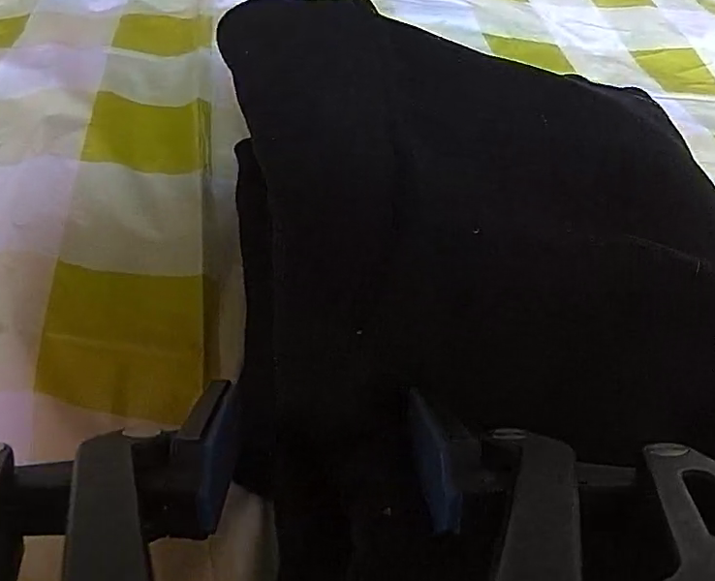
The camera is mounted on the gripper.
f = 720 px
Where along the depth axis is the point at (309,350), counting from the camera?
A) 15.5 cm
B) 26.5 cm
A)
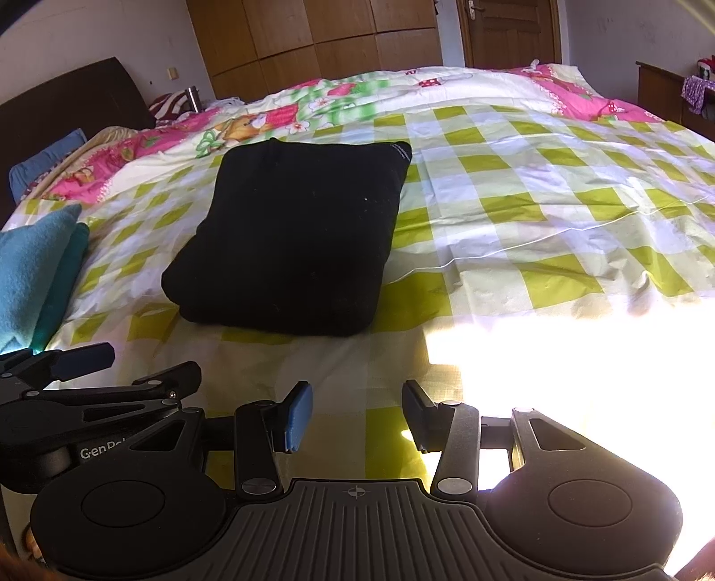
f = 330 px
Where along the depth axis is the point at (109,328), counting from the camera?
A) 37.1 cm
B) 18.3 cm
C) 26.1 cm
C)
